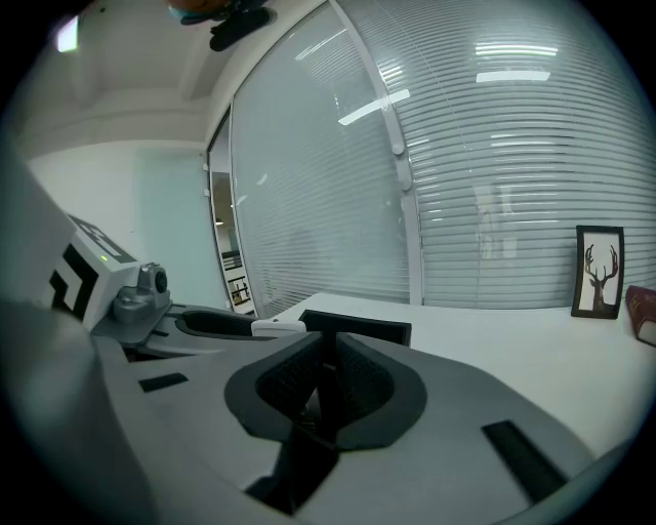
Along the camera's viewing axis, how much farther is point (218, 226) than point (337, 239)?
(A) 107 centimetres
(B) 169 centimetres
A

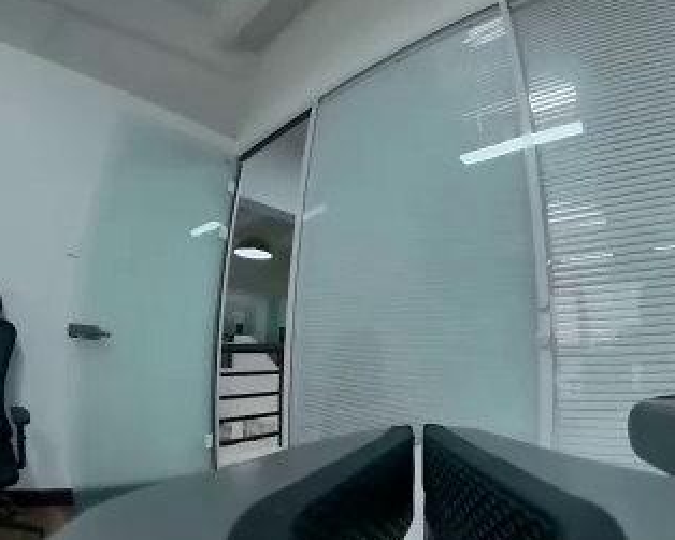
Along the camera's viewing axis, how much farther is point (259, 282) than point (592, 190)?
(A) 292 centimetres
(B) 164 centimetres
B

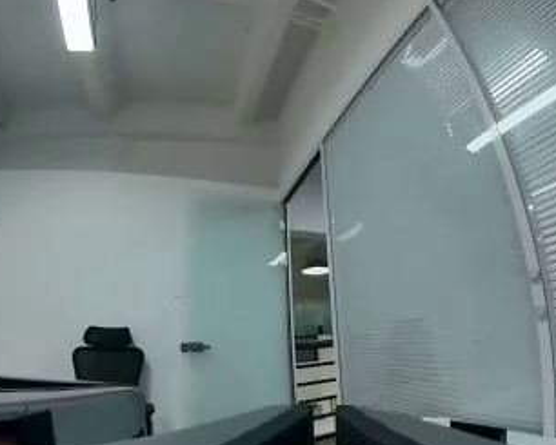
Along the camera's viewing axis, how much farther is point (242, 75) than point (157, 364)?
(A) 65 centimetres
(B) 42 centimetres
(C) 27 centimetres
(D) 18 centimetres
A

